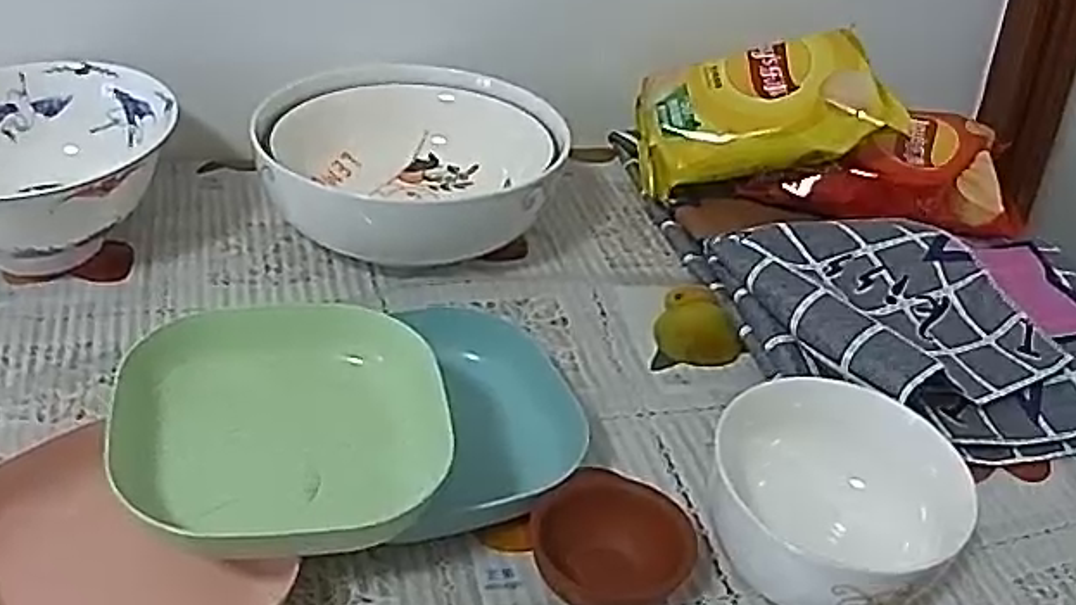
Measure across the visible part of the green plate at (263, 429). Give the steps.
Real span: about 14.7 cm
Opposite edges: (105, 440), (452, 421)
Apparent span = sqrt((452 - 105)^2 + (440 - 421)^2) = 348 px
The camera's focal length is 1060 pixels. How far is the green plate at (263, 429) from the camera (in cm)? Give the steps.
Depth = focal length * real span / apparent span = 1060 * 14.7 / 348 = 44.8 cm
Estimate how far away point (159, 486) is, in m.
0.424
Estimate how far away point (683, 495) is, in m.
0.502
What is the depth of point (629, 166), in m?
0.769
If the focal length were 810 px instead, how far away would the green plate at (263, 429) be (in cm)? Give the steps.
Depth = focal length * real span / apparent span = 810 * 14.7 / 348 = 34.2 cm
